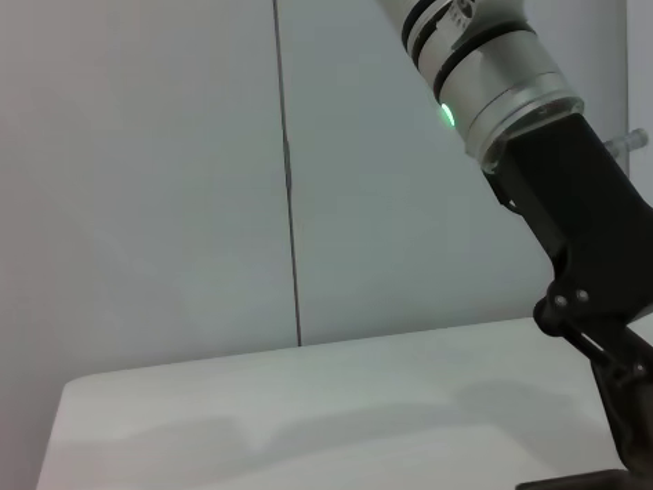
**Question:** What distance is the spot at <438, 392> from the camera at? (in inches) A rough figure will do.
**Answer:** It's 29 inches away.

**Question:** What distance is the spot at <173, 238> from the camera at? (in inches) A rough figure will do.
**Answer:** It's 33 inches away.

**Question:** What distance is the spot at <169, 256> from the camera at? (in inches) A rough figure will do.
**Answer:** It's 33 inches away.

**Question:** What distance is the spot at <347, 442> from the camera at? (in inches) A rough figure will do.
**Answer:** It's 25 inches away.

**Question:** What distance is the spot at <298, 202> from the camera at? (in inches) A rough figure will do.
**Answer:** It's 35 inches away.

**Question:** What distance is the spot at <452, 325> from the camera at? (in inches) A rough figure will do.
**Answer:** It's 37 inches away.

